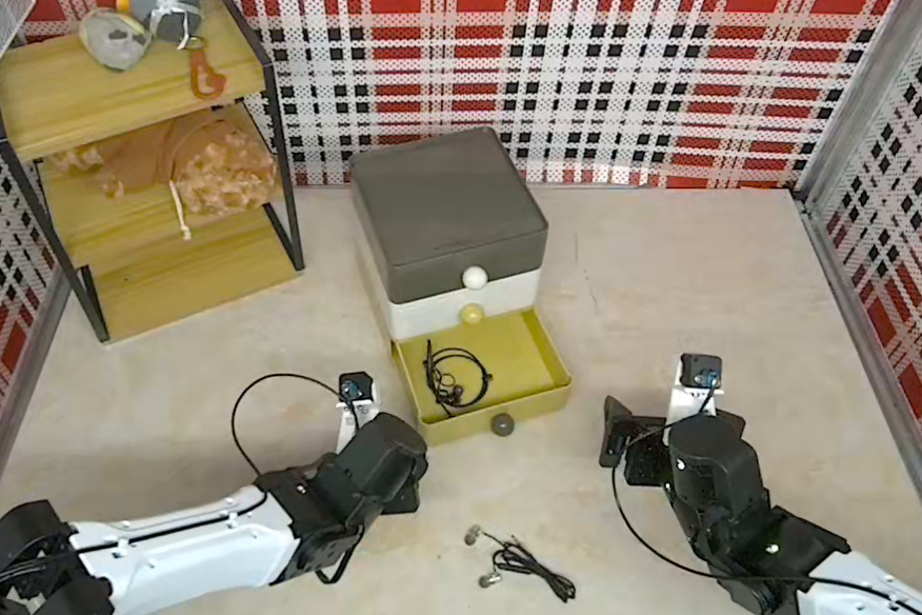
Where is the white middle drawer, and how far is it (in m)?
(431, 309), 0.929 m
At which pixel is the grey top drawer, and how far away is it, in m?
(445, 210), 0.926 m
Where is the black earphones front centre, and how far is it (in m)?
(512, 556), 0.867 m
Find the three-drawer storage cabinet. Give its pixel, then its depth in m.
(456, 239), 0.894 m
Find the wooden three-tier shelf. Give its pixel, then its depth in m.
(152, 144), 0.913 m
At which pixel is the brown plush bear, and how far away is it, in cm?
(222, 160), 90.4 cm
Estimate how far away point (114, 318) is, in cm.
107.7
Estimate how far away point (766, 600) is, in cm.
60.0
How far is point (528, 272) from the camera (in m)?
0.944
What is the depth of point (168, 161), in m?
0.910
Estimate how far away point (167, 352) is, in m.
1.054
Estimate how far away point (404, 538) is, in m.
0.890
